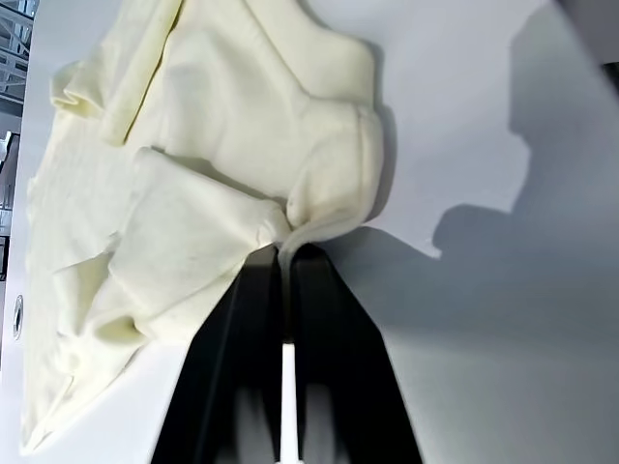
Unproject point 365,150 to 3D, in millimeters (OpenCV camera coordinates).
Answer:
(16, -28, 84)

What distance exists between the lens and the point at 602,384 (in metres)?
0.070

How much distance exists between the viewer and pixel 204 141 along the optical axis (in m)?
0.138

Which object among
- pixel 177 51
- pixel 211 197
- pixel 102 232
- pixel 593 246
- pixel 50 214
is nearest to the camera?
pixel 593 246

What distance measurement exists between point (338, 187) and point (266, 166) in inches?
1.43

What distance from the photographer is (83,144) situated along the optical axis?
268 millimetres

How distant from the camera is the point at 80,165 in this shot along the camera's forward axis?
10.56 inches

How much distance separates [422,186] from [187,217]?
9.8 cm

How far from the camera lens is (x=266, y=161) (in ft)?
0.364

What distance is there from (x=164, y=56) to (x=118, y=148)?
0.080 m

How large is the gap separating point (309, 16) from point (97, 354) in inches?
8.43

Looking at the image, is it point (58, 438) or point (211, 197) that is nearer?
point (211, 197)

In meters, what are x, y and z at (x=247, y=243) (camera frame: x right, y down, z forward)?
(-0.023, -0.001, 0.109)

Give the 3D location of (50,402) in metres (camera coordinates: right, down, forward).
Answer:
(-0.220, 0.134, 0.246)

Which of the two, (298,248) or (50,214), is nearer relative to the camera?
(298,248)

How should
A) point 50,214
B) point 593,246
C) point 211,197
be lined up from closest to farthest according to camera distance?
point 593,246 < point 211,197 < point 50,214

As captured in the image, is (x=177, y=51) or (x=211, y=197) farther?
(x=177, y=51)

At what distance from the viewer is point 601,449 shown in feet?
0.226

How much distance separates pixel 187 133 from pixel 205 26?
2.29 inches

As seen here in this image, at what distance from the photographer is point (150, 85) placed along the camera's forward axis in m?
0.194

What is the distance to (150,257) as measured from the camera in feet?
0.455

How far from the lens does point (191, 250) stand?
125 millimetres

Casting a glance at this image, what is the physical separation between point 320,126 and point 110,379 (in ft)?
0.680
